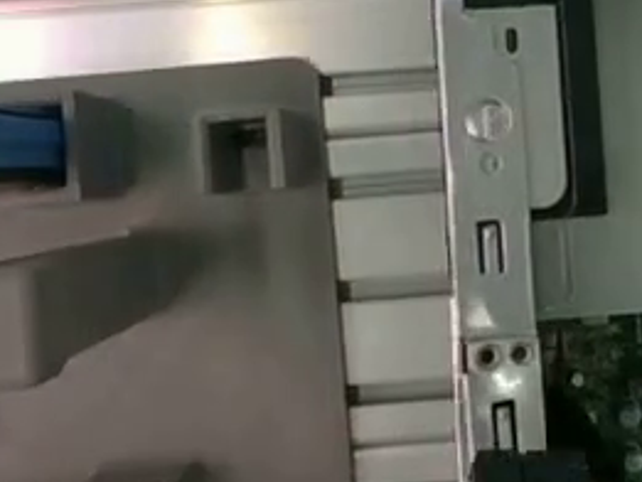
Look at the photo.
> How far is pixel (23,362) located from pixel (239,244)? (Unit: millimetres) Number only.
143
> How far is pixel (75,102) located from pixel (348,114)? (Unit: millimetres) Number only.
99
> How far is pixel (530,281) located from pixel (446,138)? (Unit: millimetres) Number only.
35
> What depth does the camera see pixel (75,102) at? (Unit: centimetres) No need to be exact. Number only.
35
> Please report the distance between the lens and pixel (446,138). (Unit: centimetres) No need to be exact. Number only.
20
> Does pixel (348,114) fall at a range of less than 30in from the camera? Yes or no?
Yes.
